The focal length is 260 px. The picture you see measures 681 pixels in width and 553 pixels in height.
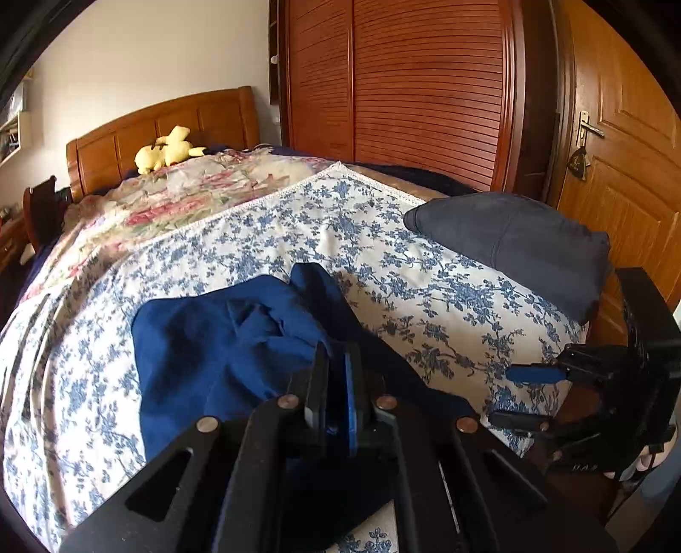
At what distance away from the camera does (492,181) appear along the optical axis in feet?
2.033

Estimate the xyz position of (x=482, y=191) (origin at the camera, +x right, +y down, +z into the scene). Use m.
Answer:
(0.429, -0.275, 0.665)

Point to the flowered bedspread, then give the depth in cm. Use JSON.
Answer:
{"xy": [383, 255], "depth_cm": 46.1}

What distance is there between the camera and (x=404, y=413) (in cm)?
7.6

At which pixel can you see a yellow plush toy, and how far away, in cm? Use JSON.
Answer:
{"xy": [168, 149], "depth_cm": 120.4}

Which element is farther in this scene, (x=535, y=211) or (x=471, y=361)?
(x=535, y=211)

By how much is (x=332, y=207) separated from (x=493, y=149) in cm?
49.3

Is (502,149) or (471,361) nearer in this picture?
(471,361)

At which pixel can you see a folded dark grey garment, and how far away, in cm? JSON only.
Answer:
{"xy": [524, 243], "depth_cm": 32.1}

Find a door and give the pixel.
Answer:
(617, 170)

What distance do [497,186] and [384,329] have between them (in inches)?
23.16

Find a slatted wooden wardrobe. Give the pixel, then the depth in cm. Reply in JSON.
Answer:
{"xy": [426, 85], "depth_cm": 63.7}

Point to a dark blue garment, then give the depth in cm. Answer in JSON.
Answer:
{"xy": [204, 340], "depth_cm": 25.7}

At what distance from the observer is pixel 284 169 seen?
0.889 metres

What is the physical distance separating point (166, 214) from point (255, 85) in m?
1.473

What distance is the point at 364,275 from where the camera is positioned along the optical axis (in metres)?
0.418

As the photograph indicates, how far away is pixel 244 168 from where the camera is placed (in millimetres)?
1121

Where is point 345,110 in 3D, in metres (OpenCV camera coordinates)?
(0.030, -0.775, 0.994)

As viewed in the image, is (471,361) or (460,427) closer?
(460,427)

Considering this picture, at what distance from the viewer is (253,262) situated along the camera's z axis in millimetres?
461

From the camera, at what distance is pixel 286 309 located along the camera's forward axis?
274 millimetres

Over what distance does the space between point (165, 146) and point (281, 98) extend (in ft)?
2.622

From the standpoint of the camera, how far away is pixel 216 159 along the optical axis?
129.5 cm
